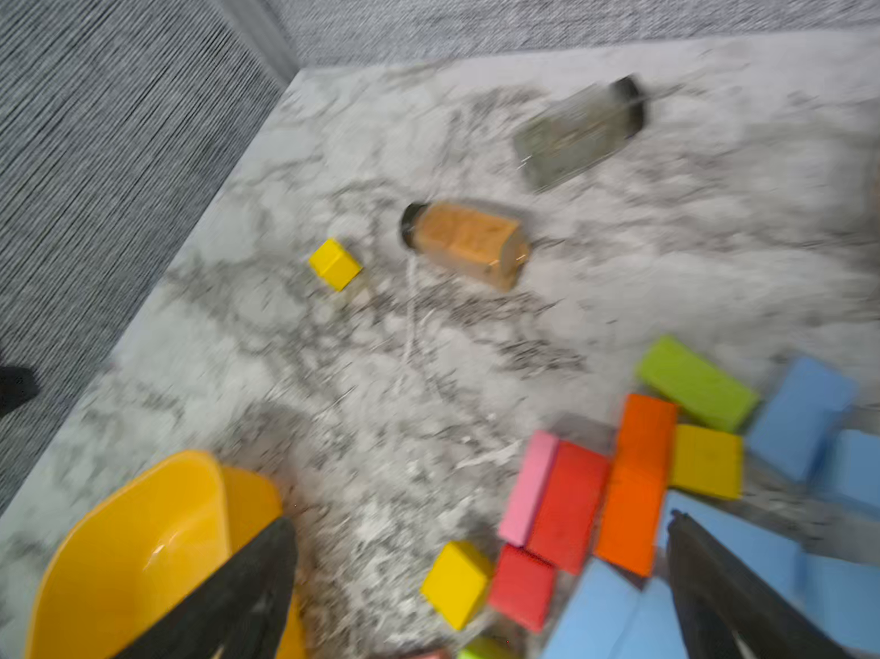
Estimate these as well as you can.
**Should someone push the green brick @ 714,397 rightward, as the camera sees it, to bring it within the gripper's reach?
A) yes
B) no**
B

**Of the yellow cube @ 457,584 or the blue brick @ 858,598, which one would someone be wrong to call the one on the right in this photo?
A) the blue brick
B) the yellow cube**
B

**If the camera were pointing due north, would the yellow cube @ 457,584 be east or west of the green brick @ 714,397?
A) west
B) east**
A

